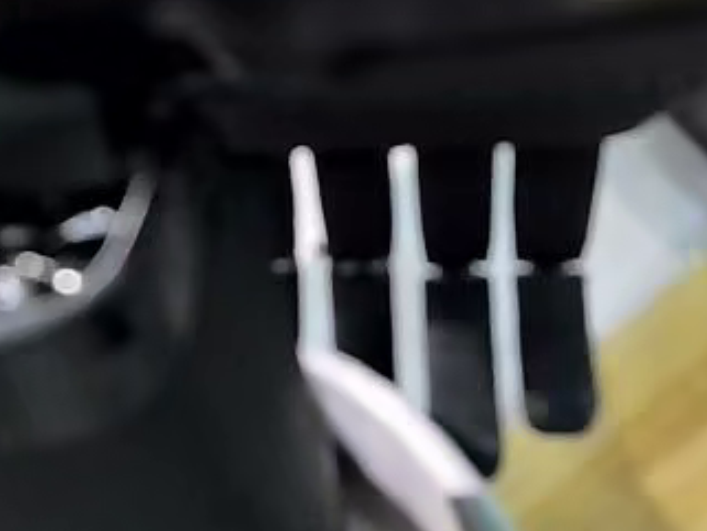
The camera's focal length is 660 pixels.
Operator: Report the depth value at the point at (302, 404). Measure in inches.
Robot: About 3.0 inches.
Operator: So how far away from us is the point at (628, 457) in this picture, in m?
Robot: The depth is 0.300 meters.
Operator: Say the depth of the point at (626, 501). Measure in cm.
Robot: 29.9 centimeters or so.
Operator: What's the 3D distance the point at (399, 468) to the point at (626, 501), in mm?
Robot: About 242 millimeters, straight-line.
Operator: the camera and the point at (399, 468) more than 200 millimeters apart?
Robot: no
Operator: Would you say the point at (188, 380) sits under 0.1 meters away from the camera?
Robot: yes
